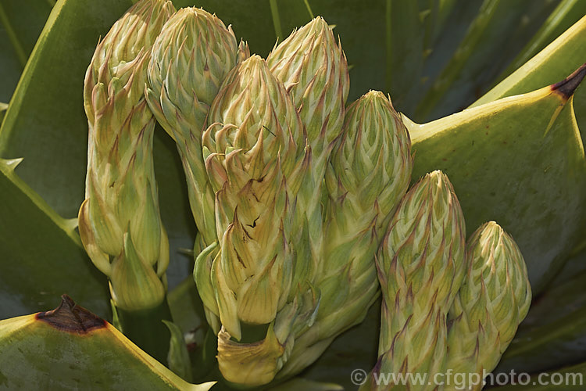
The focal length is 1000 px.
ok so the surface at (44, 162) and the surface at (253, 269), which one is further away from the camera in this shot surface at (44, 162)
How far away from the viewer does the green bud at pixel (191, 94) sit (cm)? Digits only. 38.6
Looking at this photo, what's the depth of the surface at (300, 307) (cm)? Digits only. 40.6
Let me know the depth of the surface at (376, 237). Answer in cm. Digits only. 42.1
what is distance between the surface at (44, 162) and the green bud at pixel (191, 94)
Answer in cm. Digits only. 14.6
